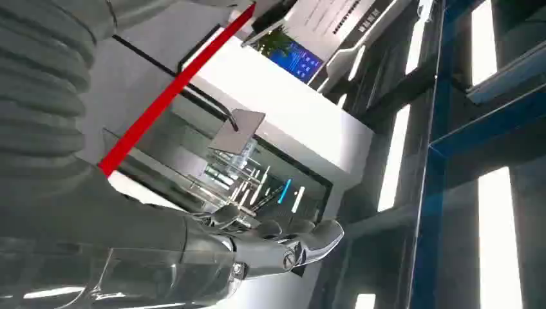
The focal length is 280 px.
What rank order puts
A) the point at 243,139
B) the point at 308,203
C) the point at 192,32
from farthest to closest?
the point at 308,203 > the point at 192,32 > the point at 243,139

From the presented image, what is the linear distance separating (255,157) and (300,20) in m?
4.303

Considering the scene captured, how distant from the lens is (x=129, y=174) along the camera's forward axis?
3.064 metres

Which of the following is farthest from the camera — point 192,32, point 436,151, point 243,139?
point 192,32

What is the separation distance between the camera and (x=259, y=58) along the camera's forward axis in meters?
3.552

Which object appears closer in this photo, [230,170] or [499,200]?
[499,200]

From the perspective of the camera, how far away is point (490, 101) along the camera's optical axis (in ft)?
7.267

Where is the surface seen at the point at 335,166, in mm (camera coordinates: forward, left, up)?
(3467, -777, -119)

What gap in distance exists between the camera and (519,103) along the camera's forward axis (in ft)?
5.833

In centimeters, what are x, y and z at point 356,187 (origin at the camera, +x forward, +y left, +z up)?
(349.8, -104.4, -37.9)

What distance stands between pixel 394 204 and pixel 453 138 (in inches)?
29.53

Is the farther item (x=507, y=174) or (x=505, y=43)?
(x=505, y=43)

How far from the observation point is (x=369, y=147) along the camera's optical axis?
3.662 m

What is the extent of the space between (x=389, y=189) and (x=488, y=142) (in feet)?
2.902

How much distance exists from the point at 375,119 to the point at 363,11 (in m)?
3.314

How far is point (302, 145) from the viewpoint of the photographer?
11.235 ft

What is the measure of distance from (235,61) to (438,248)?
2.875m

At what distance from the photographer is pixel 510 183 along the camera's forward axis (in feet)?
5.409

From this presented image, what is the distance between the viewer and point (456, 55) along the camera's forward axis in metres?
2.926

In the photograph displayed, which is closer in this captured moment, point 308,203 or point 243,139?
point 243,139

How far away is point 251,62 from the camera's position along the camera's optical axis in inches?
138.01

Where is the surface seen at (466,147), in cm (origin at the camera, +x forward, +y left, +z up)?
(217.0, -151.9, 7.2)

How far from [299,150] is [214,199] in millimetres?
1306
